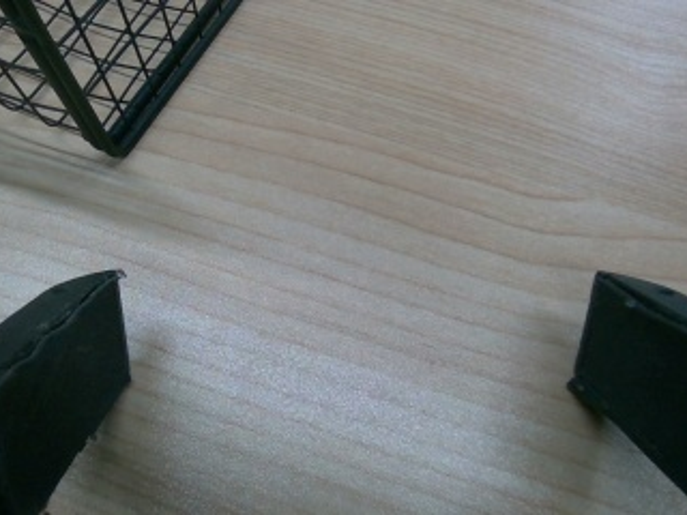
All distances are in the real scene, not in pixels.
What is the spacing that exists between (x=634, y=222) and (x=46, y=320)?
12.8 centimetres

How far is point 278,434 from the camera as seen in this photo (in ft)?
0.302

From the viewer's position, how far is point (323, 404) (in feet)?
0.312

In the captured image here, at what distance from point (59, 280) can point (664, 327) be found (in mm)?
117

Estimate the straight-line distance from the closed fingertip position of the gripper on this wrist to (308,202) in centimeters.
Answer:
2.3

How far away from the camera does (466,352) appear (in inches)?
4.01

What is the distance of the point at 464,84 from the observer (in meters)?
0.137

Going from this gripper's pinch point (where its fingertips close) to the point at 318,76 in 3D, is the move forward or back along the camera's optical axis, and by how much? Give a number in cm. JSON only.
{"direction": "forward", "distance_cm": 2.3}

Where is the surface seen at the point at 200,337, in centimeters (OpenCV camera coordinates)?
(-3.1, 1.7, 9.9)

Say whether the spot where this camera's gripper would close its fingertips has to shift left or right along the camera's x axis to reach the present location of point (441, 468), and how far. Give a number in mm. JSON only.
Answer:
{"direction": "right", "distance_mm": 18}

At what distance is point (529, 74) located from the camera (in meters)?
0.141

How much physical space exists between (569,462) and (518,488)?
12 millimetres

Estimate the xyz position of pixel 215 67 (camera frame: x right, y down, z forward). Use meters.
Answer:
(-0.038, -0.056, 0.135)

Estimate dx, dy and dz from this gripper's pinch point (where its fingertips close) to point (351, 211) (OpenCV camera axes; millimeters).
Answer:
(1, -18, 3)

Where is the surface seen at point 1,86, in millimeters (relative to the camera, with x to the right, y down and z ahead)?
(-100, -50, 128)

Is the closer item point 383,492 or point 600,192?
point 383,492

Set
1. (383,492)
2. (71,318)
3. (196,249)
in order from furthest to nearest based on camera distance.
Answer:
1. (196,249)
2. (383,492)
3. (71,318)

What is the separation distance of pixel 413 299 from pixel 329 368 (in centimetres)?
2.5

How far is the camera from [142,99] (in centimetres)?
12.3

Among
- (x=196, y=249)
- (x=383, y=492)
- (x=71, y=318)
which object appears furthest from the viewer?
(x=196, y=249)

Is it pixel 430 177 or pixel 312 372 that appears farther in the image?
pixel 430 177

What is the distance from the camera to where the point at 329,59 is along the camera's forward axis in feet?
0.457

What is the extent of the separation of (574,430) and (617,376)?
23mm

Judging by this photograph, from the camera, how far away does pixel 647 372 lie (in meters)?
0.074

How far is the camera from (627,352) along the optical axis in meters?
0.077

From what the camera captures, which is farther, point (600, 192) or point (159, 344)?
point (600, 192)

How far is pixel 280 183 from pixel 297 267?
24 millimetres
